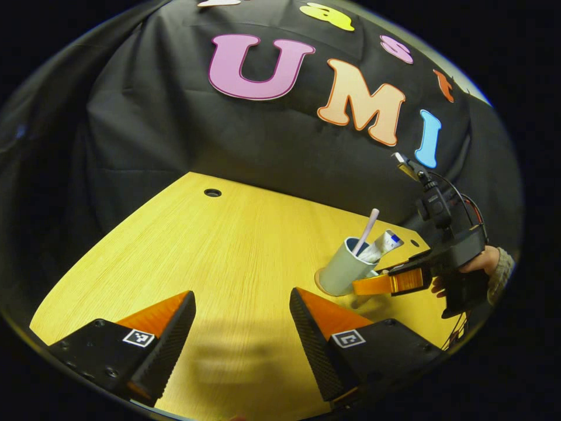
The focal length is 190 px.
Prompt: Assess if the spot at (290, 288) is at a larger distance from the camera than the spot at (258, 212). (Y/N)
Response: N

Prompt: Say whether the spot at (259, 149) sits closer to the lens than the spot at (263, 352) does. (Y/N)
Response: N

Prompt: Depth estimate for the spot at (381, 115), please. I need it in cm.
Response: 51.0 centimeters

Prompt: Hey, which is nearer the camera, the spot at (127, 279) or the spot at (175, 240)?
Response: the spot at (127, 279)

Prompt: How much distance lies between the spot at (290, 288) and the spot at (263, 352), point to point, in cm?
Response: 14.4 centimeters

